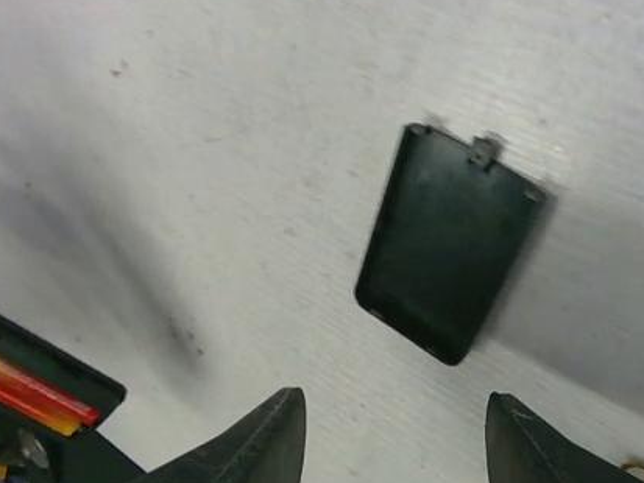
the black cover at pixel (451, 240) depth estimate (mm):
160
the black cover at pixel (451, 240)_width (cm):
4.1
